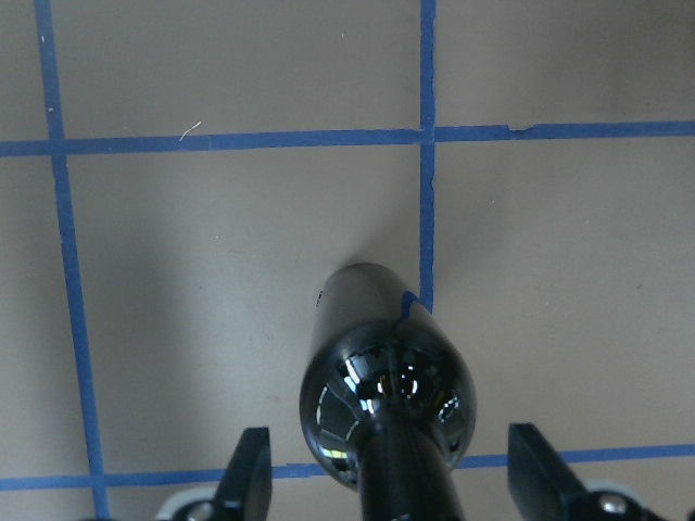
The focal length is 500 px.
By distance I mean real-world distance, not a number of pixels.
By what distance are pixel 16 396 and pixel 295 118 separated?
277 mm

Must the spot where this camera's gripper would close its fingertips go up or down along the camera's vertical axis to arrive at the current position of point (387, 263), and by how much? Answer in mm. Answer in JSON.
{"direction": "up", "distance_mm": 56}

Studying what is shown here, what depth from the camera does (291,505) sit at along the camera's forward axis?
10.8 centimetres

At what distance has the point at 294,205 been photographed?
13.28 inches

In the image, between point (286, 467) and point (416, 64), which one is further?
point (286, 467)

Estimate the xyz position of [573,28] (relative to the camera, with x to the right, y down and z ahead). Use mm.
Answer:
(143, -148, 324)

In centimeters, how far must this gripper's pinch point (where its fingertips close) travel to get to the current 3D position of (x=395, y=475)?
2.2

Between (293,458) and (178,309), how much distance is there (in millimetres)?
138

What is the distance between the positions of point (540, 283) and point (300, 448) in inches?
8.28

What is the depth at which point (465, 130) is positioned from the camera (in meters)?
0.333

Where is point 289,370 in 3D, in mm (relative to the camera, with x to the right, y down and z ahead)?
(-46, 81, 358)

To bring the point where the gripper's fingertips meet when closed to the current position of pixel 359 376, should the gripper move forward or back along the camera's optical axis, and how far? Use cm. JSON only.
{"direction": "forward", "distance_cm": 2.6}

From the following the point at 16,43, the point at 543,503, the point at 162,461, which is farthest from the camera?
the point at 162,461

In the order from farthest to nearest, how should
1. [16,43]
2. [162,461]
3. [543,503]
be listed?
[162,461] → [16,43] → [543,503]

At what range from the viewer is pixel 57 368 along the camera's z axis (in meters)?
0.351

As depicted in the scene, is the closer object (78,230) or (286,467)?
(78,230)

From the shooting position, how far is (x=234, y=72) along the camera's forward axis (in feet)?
1.054

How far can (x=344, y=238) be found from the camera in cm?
34.3

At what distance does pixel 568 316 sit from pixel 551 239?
5.8 cm

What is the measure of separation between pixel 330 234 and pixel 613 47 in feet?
0.731

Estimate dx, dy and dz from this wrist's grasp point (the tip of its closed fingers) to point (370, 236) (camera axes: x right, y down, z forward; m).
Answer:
(0.001, -0.074, 0.183)

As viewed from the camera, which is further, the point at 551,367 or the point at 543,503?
the point at 551,367

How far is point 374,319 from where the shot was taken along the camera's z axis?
0.206 meters

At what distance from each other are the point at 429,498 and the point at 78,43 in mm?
333

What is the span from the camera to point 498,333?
0.359 metres

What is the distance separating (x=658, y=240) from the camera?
1.153ft

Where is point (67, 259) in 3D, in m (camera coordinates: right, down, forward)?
(-0.193, 0.002, 0.338)
